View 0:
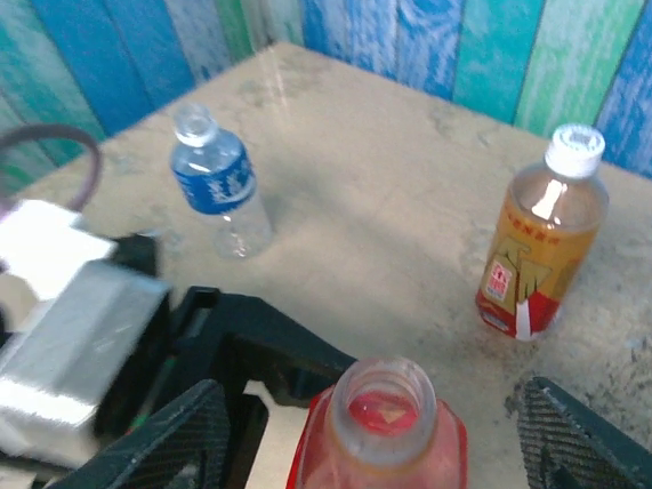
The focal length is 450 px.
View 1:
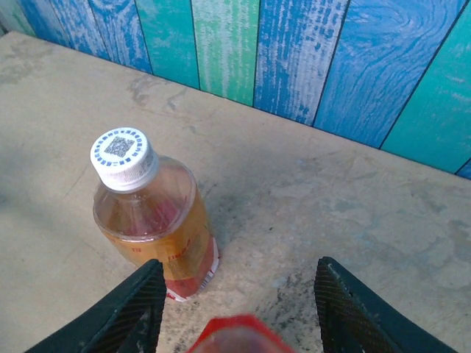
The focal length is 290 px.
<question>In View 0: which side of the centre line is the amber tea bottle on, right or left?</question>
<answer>Right.</answer>
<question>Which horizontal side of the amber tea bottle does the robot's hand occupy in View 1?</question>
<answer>Right.</answer>
